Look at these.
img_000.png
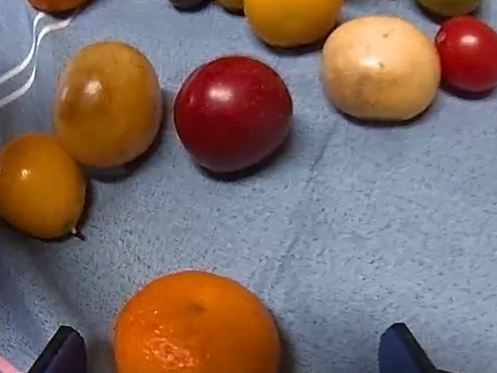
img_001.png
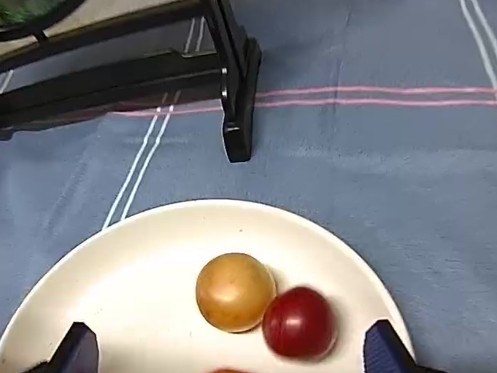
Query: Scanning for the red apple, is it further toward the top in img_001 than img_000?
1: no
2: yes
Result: 1
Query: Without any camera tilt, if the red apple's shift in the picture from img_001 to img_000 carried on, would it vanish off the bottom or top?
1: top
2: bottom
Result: 1
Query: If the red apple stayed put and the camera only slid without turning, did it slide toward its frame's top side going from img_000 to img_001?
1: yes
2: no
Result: 1
